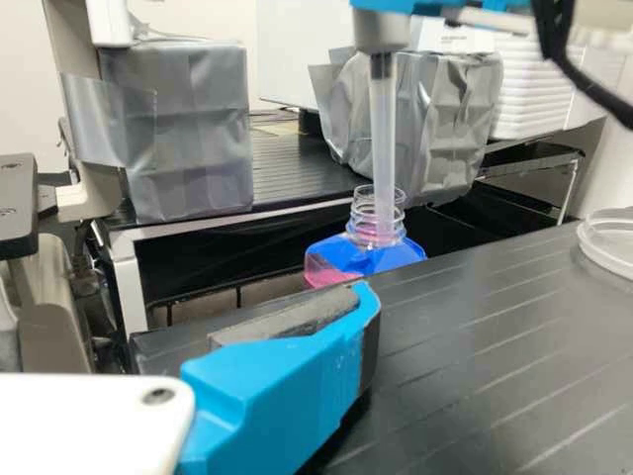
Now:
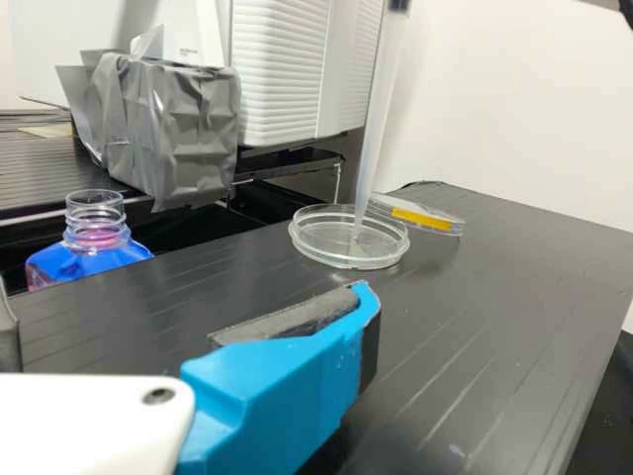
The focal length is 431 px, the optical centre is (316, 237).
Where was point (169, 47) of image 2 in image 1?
[427, 36]
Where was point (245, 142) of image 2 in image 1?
[495, 134]
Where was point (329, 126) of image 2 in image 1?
[580, 115]
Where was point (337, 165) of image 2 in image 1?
[574, 162]
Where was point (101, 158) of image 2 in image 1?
[341, 154]
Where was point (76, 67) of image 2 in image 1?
[323, 66]
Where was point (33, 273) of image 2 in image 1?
[314, 264]
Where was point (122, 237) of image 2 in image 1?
[399, 236]
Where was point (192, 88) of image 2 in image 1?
[459, 77]
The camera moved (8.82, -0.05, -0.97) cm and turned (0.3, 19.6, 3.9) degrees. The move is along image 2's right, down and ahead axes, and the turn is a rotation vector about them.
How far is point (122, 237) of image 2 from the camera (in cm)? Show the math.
In image 1: (399, 236)
Lens distortion: small
Without the rotation = (399, 236) rotated by (-0.3, -19.6, -3.9) degrees = (250, 238)
Disparity in x = 250 − 122 = 128 px
Pixels from centre = 250 − 316 = -66 px
Depth = (focal length × move right − pixels from centre × move ahead) / disparity = (431 × 8.82 − (-66) × (-0.97)) / 128 = (3801.42 − 64.02) / 128 = 3737.4 / 128 = 29.2 cm
